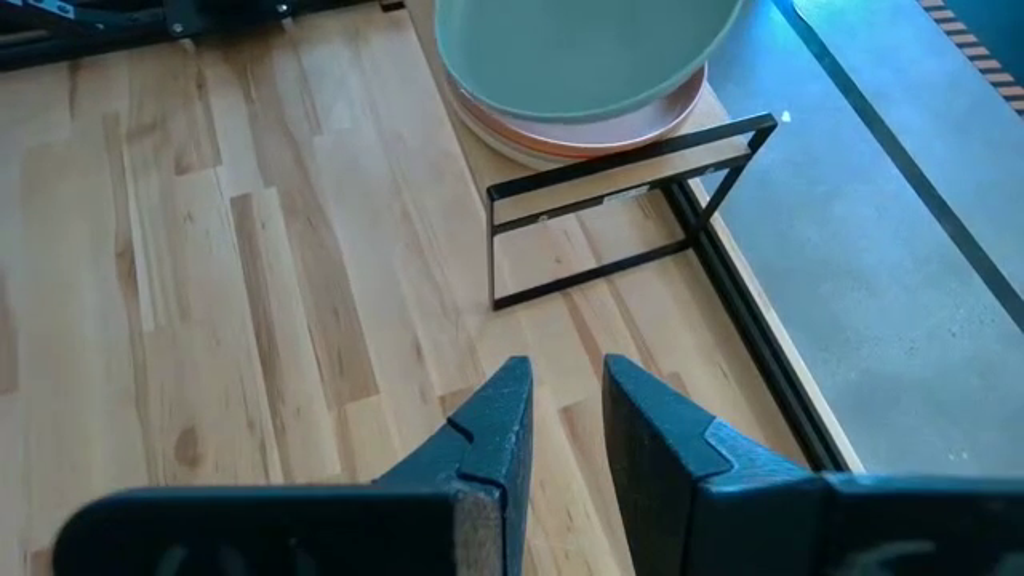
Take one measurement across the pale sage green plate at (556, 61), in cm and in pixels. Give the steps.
Actual span ≈ 16.4 cm
Edges: (444, 61), (704, 61)
Span in pixels = 704 − 444 = 260 px
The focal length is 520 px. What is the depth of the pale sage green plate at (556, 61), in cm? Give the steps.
Distance from the camera = focal length × actual span / span in pixels = 520 × 16.4 / 260 = 32.8 cm
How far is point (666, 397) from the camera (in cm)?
8.4
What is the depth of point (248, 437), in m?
0.414
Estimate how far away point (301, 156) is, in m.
0.520
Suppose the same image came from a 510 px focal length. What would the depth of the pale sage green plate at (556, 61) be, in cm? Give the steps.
Distance from the camera = focal length × actual span / span in pixels = 510 × 16.4 / 260 = 32.2 cm
